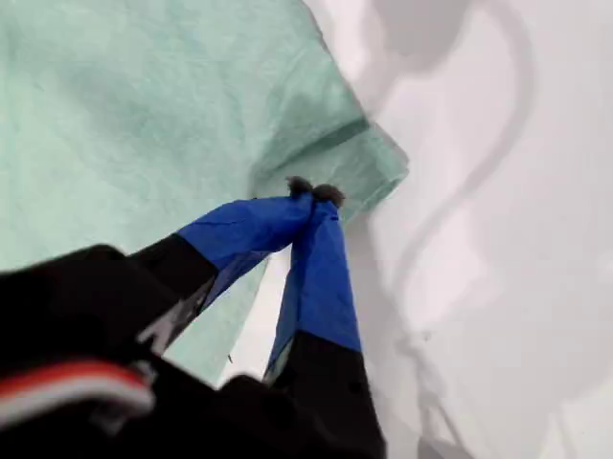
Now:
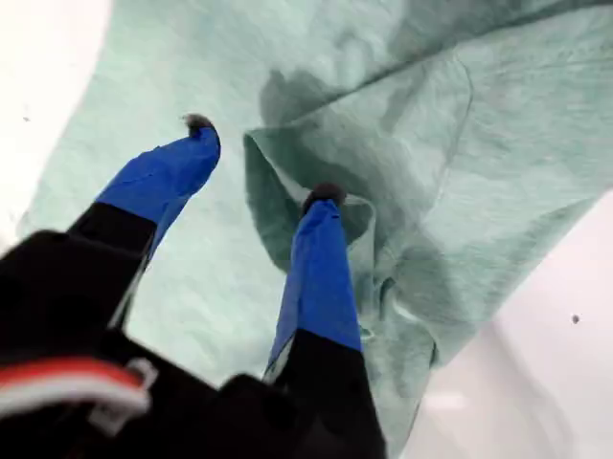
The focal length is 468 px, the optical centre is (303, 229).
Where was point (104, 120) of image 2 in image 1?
out of view
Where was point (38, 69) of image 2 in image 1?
out of view
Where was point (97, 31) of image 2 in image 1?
out of view
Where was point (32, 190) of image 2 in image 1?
out of view
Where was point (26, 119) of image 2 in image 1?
out of view
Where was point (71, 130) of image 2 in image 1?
out of view
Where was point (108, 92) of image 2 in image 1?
out of view
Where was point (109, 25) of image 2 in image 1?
out of view
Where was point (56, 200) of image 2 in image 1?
out of view
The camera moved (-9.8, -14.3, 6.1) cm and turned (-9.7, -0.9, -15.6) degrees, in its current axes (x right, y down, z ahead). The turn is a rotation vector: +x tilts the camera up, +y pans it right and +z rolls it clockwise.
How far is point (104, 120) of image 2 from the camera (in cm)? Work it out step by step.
Same point in image 1: out of view, so can't triangulate
Depth by eye: about 30.5 cm
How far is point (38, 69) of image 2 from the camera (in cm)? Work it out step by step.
Same point in image 1: out of view, so can't triangulate
Depth by eye: about 32.4 cm
